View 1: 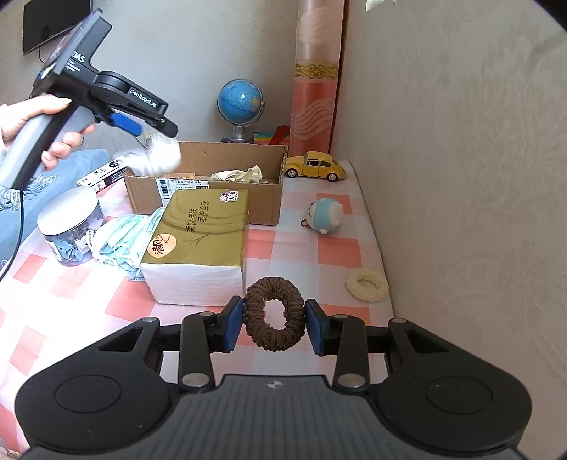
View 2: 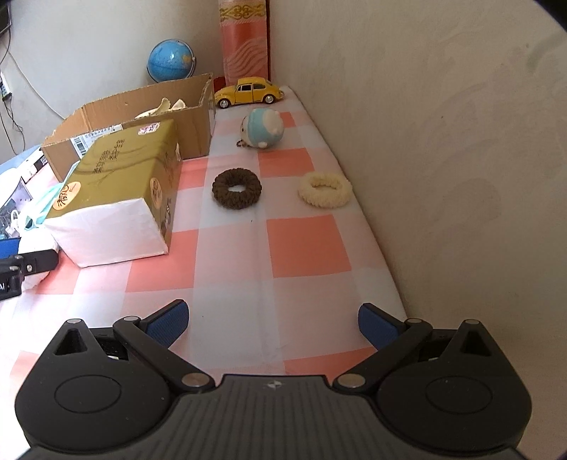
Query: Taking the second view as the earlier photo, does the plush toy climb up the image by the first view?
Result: no
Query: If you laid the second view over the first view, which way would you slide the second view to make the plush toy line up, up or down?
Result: down
